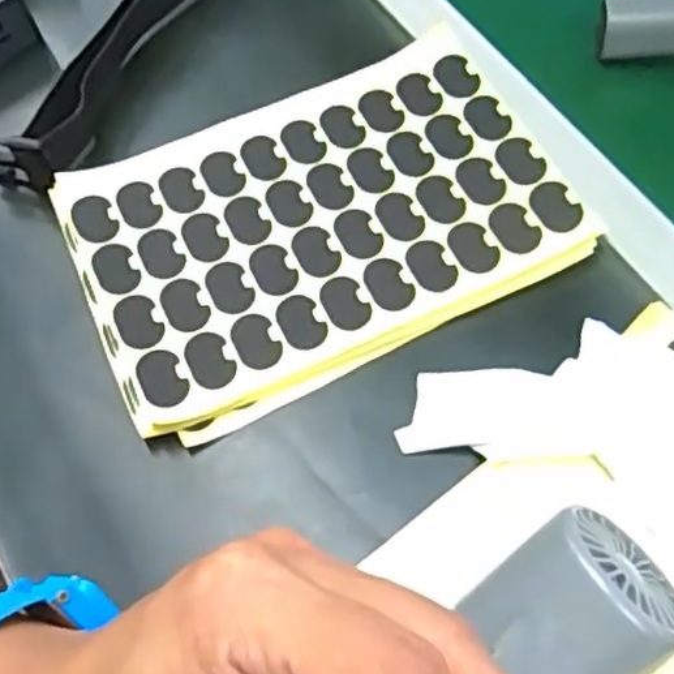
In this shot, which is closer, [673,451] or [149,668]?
[149,668]

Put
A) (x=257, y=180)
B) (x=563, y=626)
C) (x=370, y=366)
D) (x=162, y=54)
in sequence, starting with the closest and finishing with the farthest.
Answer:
1. (x=563, y=626)
2. (x=370, y=366)
3. (x=257, y=180)
4. (x=162, y=54)

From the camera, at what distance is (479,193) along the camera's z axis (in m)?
0.404

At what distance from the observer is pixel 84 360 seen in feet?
1.262

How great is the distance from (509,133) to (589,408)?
15.4 cm

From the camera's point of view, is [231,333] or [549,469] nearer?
[549,469]

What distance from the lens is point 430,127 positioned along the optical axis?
42.6 centimetres

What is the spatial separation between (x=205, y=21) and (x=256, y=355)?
24.2cm

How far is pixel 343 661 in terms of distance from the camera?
0.152 metres

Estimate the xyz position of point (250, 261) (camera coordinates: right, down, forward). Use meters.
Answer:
(-0.040, -0.035, 0.397)

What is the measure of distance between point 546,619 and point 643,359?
0.479 feet

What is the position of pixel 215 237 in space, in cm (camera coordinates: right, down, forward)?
(-5.8, -4.7, 40.6)

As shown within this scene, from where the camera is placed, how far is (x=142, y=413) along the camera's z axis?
0.359m

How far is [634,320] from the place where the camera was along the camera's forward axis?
1.180 ft

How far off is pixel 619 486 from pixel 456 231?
14.2 cm

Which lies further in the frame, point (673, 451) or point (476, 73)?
point (476, 73)

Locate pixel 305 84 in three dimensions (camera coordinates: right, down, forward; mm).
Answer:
(-16, -134, 451)

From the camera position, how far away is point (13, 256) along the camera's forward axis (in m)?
0.427

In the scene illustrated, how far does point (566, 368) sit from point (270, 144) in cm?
19.3

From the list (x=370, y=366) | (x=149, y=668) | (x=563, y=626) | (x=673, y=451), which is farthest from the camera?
(x=370, y=366)

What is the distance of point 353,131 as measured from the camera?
0.430 m

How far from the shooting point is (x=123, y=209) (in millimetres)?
415

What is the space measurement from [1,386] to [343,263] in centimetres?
16.5
